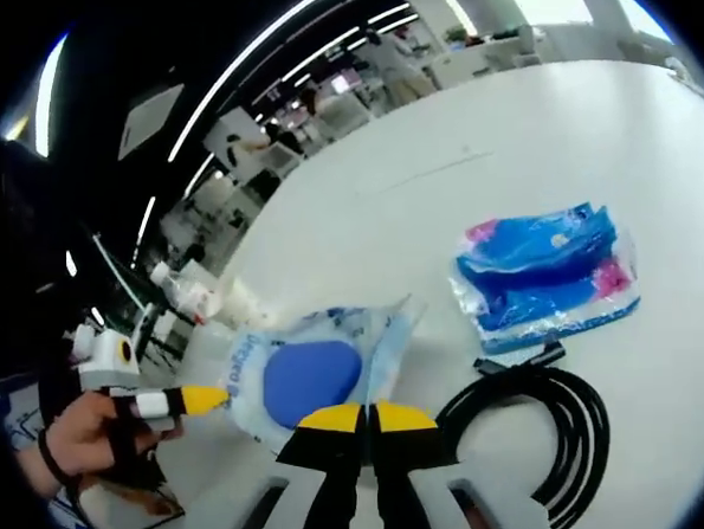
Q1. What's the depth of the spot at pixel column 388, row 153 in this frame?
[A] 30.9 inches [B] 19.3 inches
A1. B

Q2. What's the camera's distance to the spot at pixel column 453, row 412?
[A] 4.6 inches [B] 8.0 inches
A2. A

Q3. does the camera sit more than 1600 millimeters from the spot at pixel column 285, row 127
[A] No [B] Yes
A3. B

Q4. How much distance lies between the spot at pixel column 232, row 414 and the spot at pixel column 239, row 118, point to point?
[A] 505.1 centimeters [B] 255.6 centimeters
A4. A

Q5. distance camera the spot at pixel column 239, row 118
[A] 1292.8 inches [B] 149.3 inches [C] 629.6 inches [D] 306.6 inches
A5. B

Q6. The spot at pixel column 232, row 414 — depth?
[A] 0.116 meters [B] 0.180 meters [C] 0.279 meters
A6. B

